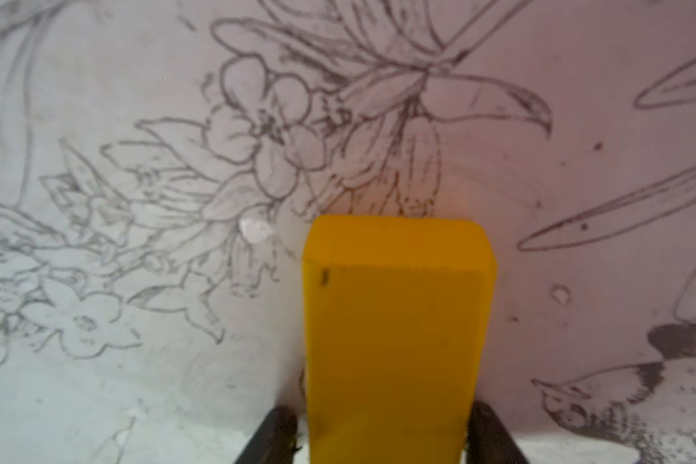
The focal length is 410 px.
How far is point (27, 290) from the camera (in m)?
0.085
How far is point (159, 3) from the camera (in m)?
0.063
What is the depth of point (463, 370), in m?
0.072
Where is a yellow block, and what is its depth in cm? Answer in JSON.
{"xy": [397, 279], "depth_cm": 6.5}
